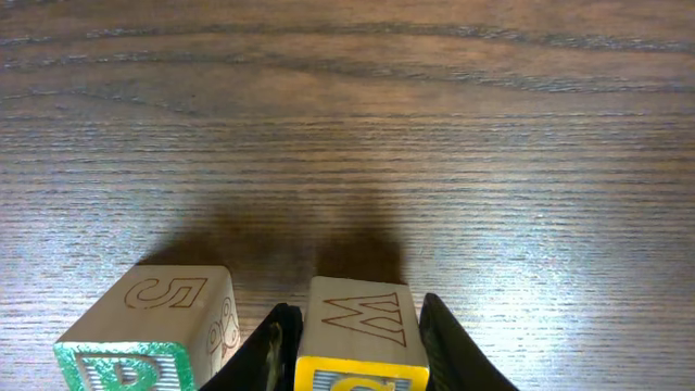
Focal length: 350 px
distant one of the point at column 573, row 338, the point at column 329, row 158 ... The point at column 573, row 338.
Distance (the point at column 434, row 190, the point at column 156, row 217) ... 3 in.
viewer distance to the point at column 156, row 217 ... 4 in.
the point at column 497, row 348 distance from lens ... 5 in.
